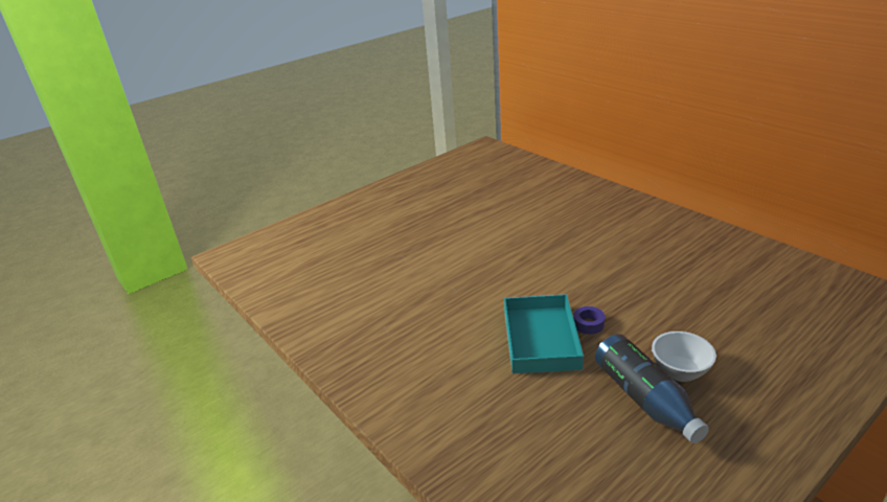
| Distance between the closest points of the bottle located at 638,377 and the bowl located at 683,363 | 0.01 metres |
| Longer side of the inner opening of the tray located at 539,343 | 0.15 metres |
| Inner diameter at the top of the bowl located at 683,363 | 0.08 metres |
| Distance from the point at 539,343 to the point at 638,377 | 0.19 metres |
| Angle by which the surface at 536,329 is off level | 0 deg |
